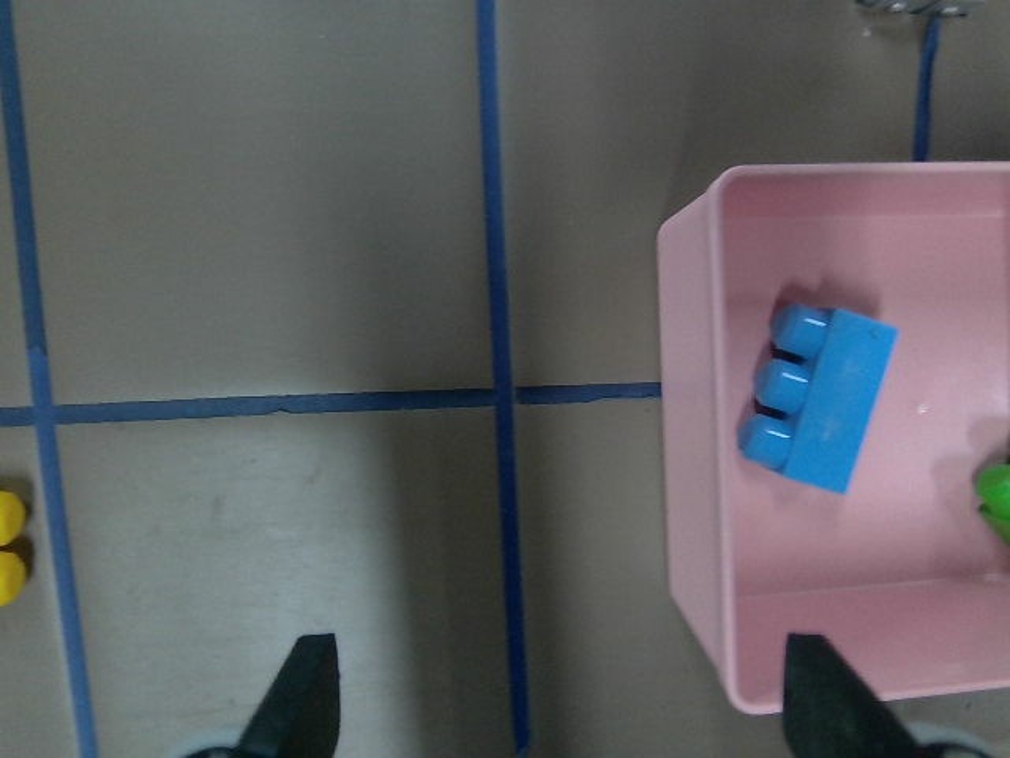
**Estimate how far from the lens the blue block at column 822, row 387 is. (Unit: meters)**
Approx. 0.404m.

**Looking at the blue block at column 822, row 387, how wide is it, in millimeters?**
Approx. 64mm.

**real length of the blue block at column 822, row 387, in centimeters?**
Approx. 9.5cm.

